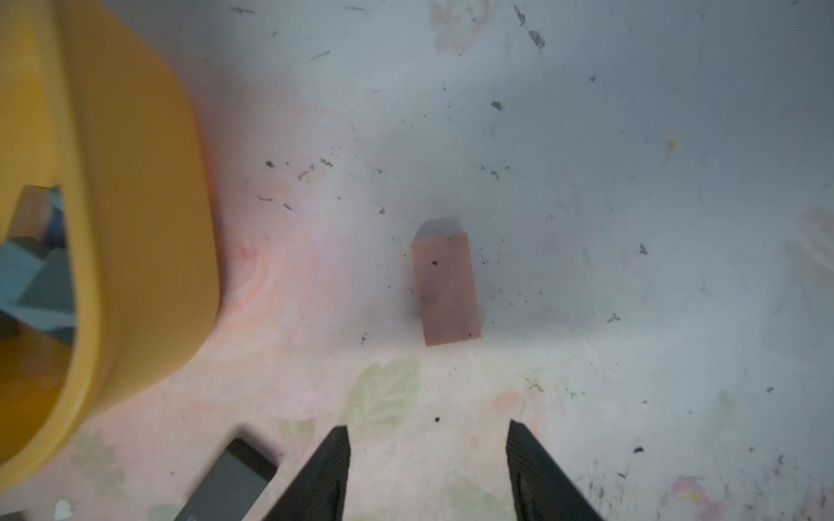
From the box at (136, 225) to the pink eraser at (447, 289) it is 108 millimeters.
Side to side, the width of the pink eraser at (447, 289) is about 25 millimeters.
From the lens, the pink eraser at (447, 289) is about 129 millimeters away.
